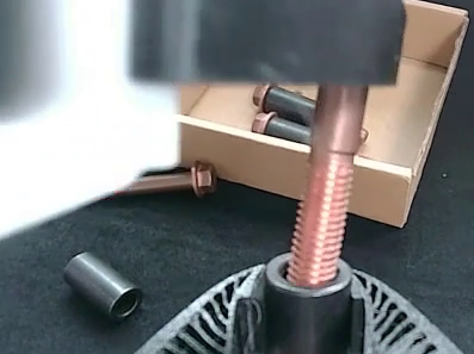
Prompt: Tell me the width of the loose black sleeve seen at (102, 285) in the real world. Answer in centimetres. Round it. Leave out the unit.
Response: 2

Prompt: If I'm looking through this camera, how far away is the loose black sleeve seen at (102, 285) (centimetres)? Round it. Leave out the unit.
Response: 25

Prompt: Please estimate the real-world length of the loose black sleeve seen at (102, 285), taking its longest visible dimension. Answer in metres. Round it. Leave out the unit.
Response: 0.04

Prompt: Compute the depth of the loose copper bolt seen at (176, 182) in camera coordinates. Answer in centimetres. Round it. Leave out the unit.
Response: 30

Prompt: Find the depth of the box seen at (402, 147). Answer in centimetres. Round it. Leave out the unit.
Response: 33

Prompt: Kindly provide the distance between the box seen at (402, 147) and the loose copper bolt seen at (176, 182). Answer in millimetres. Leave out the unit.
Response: 136

